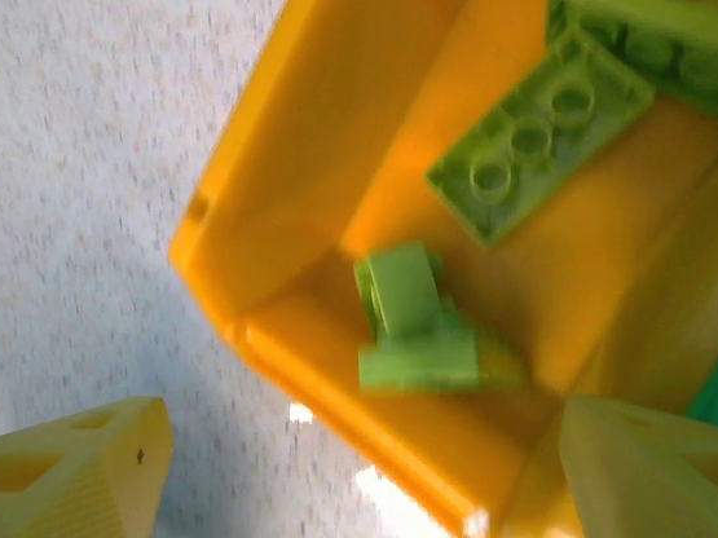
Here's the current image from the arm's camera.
1. If the green brick near column 580, row 97 were pushed to the right in the image, would it end up nearer the photo's centre?
no
2. With the camera turning rightward, would whatever is at the centre of the current view leave the shot earlier or later than the green brick near column 580, row 97?
earlier
